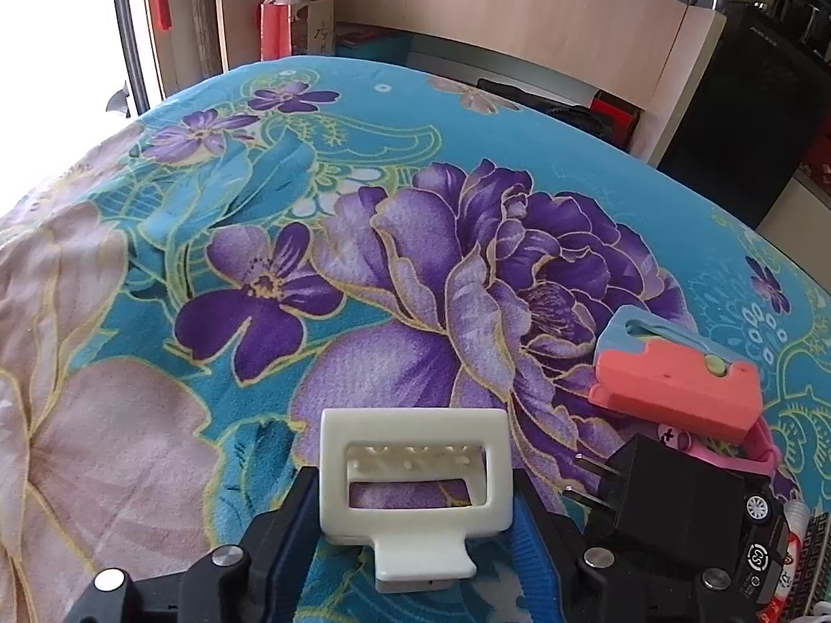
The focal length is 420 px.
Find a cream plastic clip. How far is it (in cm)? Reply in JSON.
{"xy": [365, 444], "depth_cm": 10.7}
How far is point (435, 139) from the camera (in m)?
0.23
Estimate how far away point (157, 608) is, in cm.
6.1
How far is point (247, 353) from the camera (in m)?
0.14
